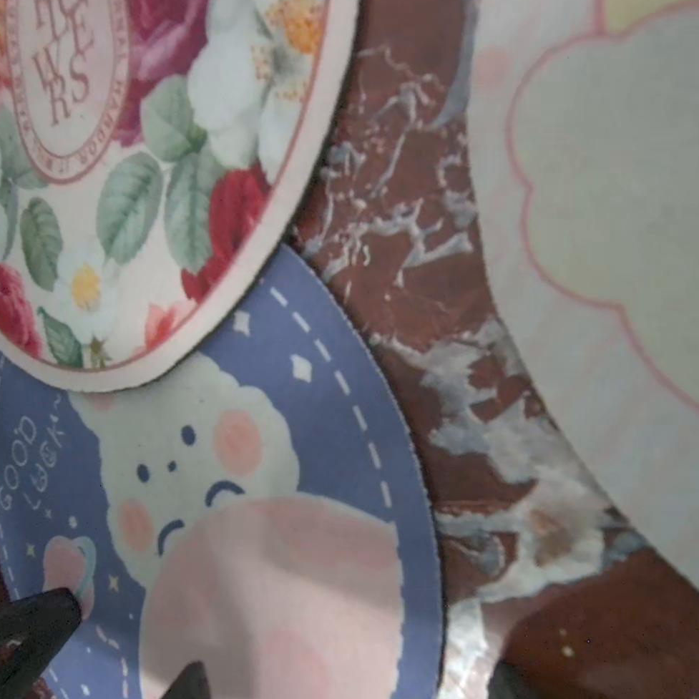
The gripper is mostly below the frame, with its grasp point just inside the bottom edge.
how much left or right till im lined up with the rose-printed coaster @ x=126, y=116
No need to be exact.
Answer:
2 inches to the left
